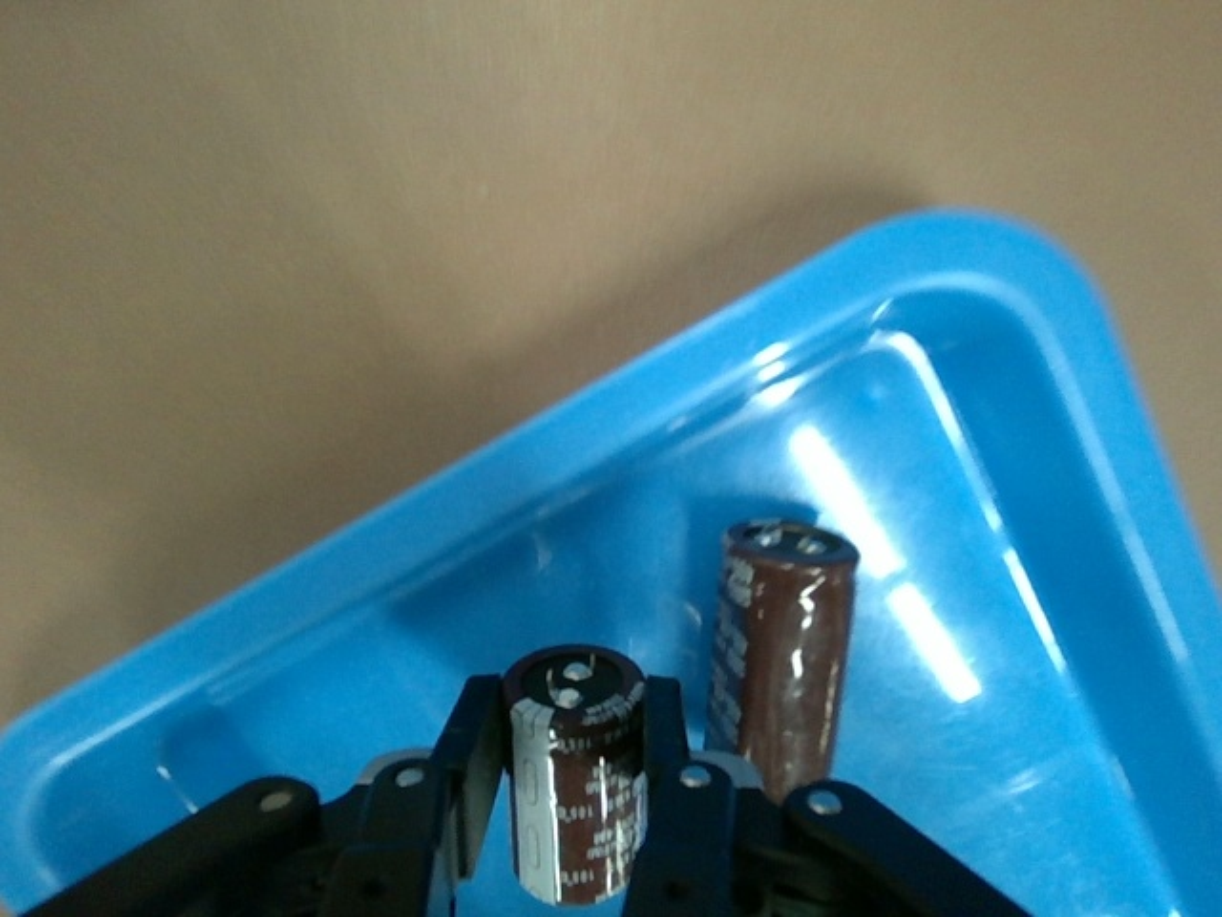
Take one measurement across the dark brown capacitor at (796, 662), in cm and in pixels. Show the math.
Physical size ≈ 2.9 cm
Endpoints: (712, 652), (843, 668)
Size in the image = √((843 − 712)² + (668 − 652)²) = 132 px
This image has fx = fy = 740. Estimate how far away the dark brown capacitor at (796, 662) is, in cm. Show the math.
Depth = focal length × physical size / size in the image = 740 × 2.9 / 132 = 16.3 cm
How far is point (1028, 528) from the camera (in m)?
0.17
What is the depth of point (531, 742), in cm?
13.8
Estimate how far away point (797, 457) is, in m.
0.17
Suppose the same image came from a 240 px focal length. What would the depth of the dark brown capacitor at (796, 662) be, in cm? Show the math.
Depth = focal length × physical size / size in the image = 240 × 2.9 / 132 = 5.3 cm
